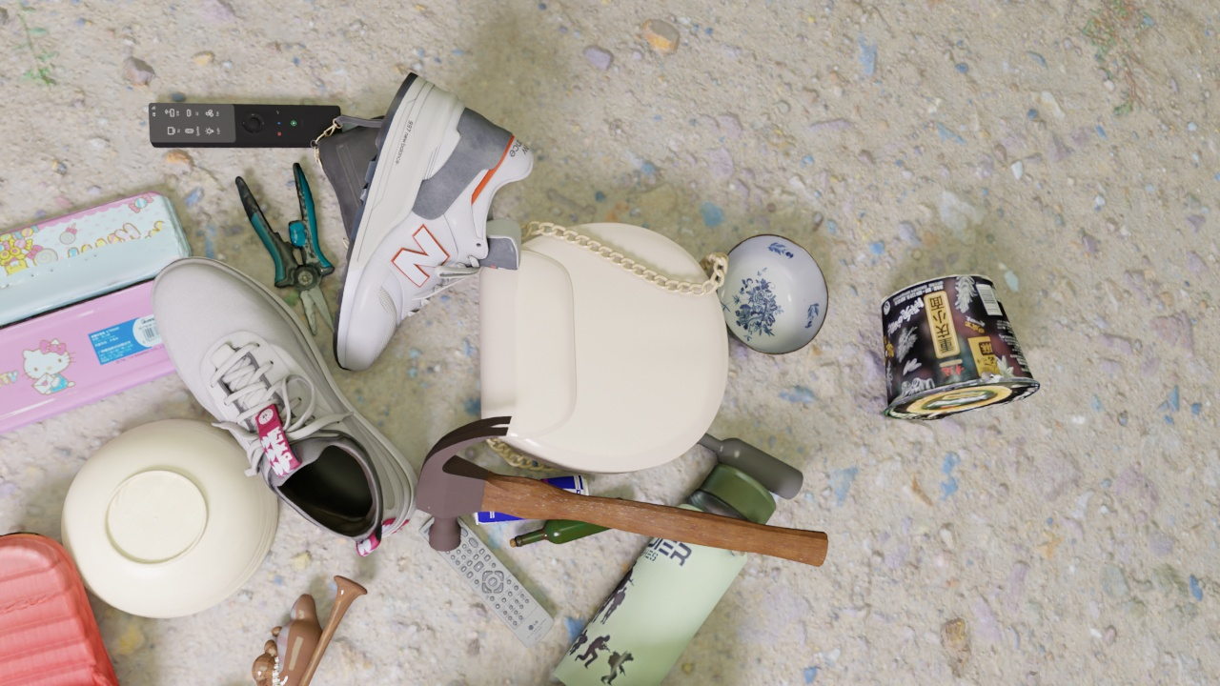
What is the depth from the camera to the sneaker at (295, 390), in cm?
63.2
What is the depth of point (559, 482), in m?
0.71
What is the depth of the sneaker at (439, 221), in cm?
67.8
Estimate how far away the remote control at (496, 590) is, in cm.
72.6
